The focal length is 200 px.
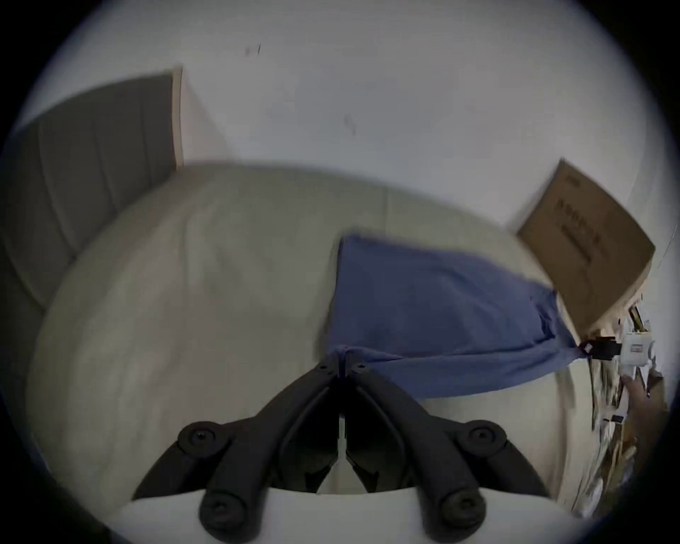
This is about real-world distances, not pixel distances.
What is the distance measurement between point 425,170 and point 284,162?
0.47 meters

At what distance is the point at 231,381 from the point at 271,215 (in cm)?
28.1

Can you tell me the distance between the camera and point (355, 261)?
1.003ft

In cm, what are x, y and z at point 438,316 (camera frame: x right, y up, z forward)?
(14.4, -6.3, 26.9)

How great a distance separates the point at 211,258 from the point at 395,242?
312mm

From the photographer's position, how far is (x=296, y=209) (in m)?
0.37

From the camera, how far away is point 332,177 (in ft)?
1.73

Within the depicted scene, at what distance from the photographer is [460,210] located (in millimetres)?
630

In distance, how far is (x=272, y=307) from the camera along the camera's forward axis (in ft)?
0.73

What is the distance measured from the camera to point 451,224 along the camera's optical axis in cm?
50.8

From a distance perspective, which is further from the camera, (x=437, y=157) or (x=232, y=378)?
(x=437, y=157)

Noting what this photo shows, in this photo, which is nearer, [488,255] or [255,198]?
[255,198]

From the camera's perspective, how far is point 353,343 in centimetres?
21.7

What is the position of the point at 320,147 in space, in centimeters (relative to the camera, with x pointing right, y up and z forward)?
(-6.2, 38.5, 54.2)

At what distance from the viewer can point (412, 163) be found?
1.857 feet

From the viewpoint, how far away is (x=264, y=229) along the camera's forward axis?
1.023ft

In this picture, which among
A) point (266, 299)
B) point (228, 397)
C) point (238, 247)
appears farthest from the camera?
point (238, 247)

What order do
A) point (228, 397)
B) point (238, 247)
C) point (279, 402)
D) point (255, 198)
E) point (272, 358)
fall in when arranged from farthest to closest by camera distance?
point (255, 198), point (238, 247), point (272, 358), point (228, 397), point (279, 402)

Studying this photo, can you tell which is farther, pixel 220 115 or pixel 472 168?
pixel 472 168

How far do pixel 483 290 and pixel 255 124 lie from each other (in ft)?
2.44

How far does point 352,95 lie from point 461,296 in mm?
577

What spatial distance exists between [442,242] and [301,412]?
449 mm

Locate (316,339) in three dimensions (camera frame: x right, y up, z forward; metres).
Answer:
(-0.026, -0.071, 0.207)
